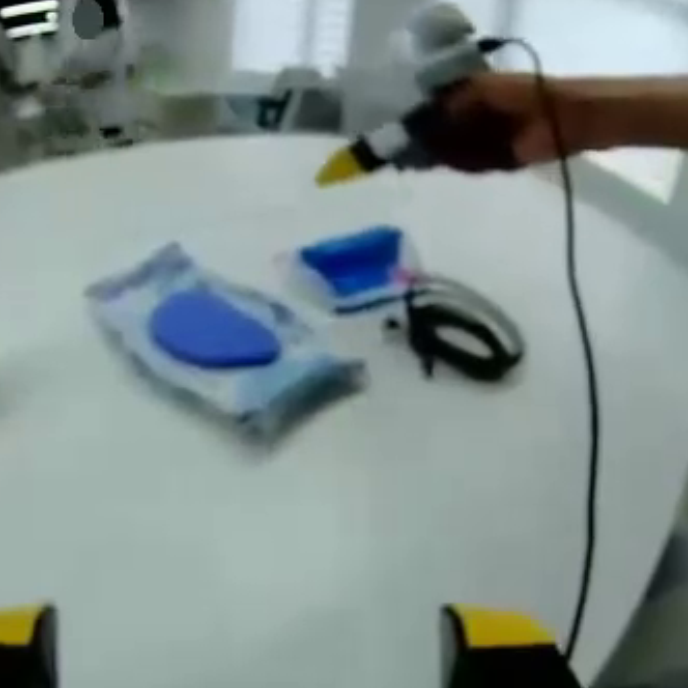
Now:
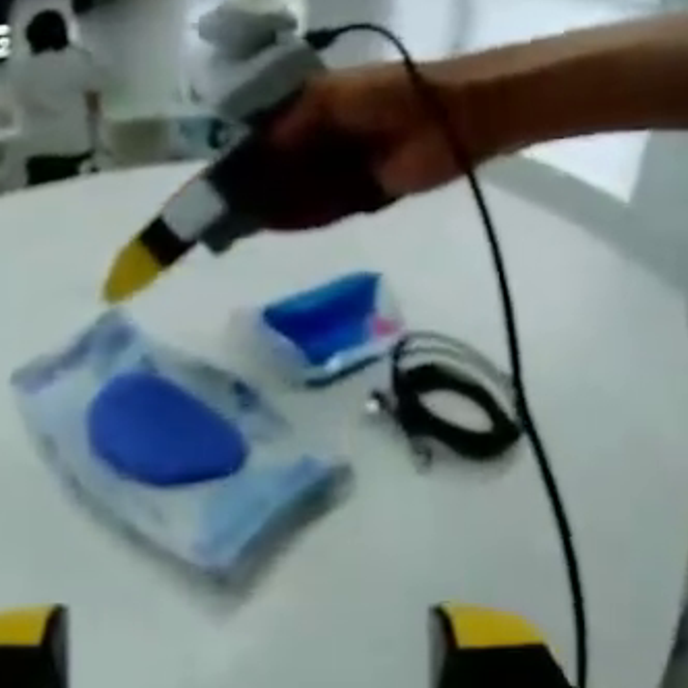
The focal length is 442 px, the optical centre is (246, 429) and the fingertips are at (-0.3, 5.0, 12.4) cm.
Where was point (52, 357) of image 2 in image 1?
[121, 277]
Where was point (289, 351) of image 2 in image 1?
[320, 283]
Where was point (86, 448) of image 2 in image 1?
[147, 340]
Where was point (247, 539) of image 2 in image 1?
[278, 398]
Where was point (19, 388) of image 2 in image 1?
[92, 299]
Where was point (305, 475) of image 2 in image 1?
[329, 365]
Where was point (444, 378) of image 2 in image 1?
[454, 317]
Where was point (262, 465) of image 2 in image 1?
[293, 359]
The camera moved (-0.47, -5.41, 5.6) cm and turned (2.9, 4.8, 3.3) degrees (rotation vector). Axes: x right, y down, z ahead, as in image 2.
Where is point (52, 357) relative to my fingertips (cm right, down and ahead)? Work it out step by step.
Same point in image 1: (121, 277)
Lens distortion: too large to triangulate
Depth by eye ≈ 29.3 cm
Right of the camera ≈ -13.9 cm
Down from the camera ≈ -5.2 cm
From the fingertips = (right, down, depth) - fingertips = (-13.9, -5.2, 29.3) - (-0.3, 5.0, 12.4) = (-13.6, -10.2, 16.9) cm
If I closed now, would that point be between the fingertips? no
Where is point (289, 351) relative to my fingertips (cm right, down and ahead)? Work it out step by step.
Same point in image 1: (320, 283)
Lens distortion: too large to triangulate
Depth by eye ≈ 31.9 cm
Right of the camera ≈ 3.1 cm
Down from the camera ≈ -5.8 cm
From the fingertips = (right, down, depth) - fingertips = (3.1, -5.8, 31.9) - (-0.3, 5.0, 12.4) = (3.4, -10.8, 19.5) cm
If I closed now, would that point be between the fingertips? no
